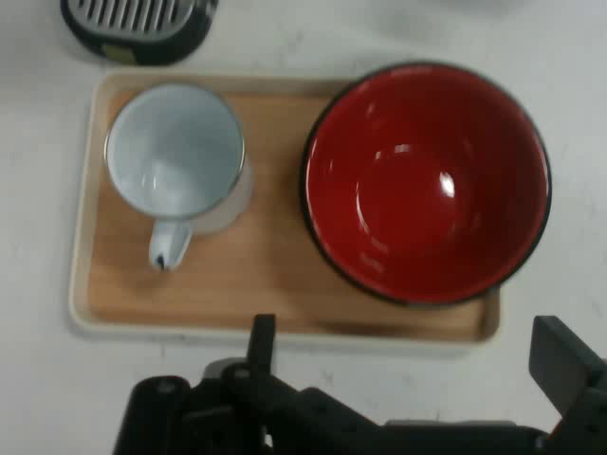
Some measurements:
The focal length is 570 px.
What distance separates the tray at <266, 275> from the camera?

It's 41.9 cm away.

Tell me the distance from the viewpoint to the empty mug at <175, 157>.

38.3 cm from the camera.

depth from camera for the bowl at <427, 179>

I'd say 41.9 cm.

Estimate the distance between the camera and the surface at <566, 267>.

Looks like 41.6 cm.

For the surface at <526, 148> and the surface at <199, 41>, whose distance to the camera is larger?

The surface at <199, 41> is further away.

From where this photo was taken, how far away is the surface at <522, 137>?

The depth is 37.8 cm.

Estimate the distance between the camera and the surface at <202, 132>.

Somewhere near 37.6 cm.

